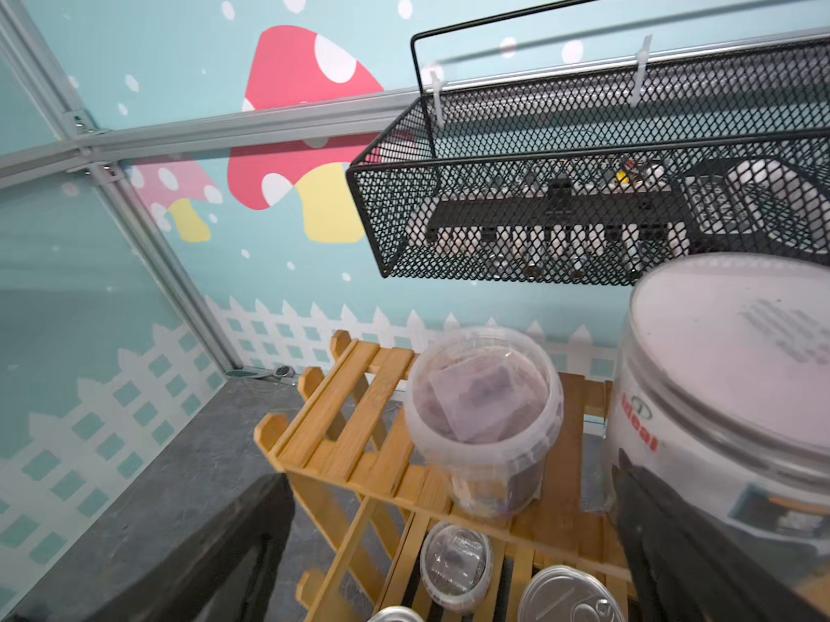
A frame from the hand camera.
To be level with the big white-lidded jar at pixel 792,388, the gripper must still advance 0.4 in.
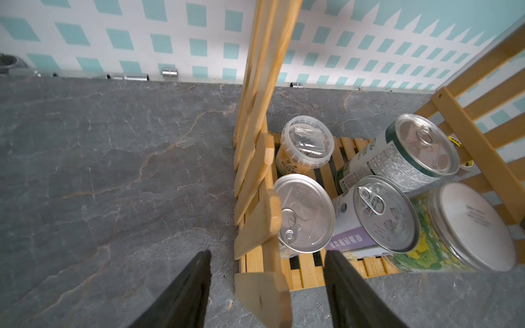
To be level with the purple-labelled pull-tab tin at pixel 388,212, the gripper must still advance 3.3 in.
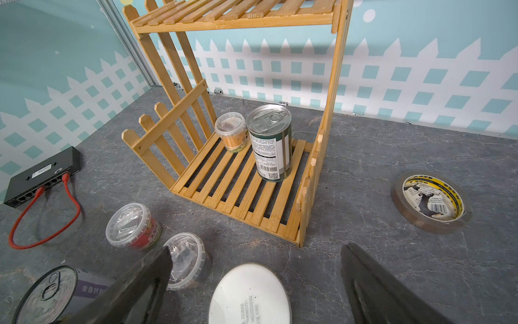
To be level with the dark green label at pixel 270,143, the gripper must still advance 8.4 in.
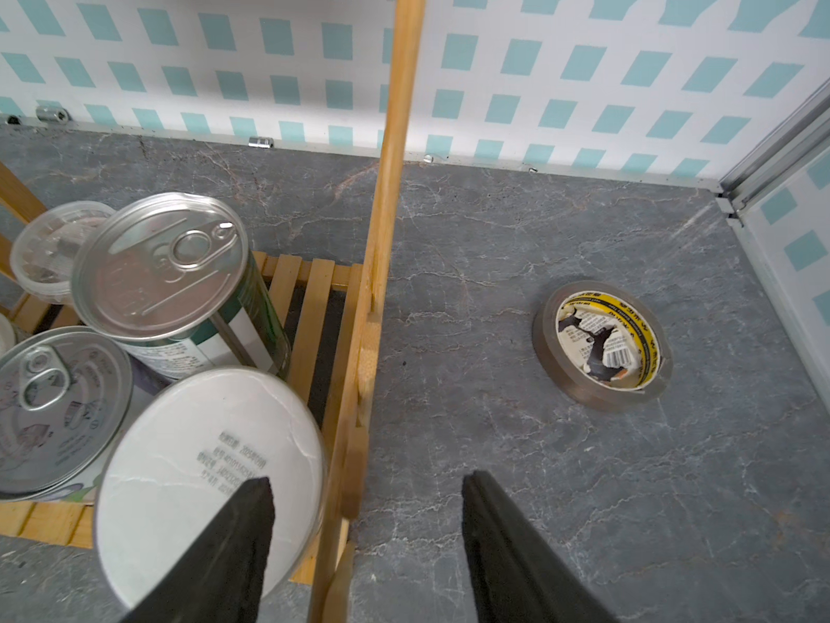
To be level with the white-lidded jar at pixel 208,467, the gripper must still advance 1.4 in.
